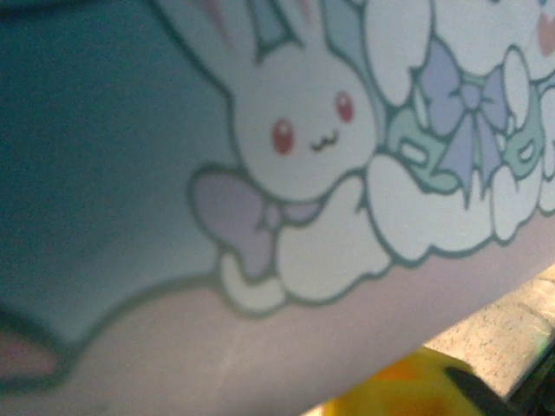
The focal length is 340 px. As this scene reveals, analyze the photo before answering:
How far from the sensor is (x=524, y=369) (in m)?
0.298

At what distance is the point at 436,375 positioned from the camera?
60 mm

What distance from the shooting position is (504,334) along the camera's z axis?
259mm

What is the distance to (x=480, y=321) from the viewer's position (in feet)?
0.751

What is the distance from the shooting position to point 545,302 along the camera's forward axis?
12.27 inches

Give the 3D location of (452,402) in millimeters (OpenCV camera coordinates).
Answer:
(28, 31, 53)

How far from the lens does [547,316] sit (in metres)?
0.318

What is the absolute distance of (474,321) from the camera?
22.3 centimetres

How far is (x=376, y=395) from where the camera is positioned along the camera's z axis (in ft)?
0.183

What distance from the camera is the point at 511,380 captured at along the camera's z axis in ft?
0.920
